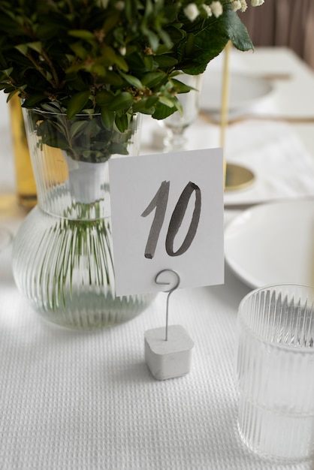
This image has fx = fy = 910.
> Planning a pinch grasp on the white paper card at (167, 219): how wide is it?
[A] 143 millimeters
[B] 232 millimeters
[C] 89 millimeters
C
> What size is the round glass vase at (73, 222) along its longest edge?
[A] 329 millimeters
[B] 180 millimeters
B
